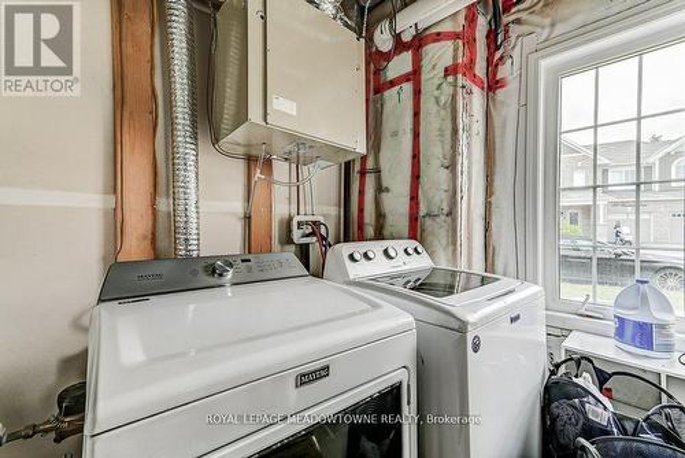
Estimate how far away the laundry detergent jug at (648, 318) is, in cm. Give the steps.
Edge pixels: (644, 278), (644, 355)
Actual size ≈ 34.7 cm
Size in pixels = 355 - 278 = 77 px
Focal length ≈ 300 px
Distance from the camera = focal length * actual size / size in pixels = 300 * 34.7 / 77 = 135.2 cm
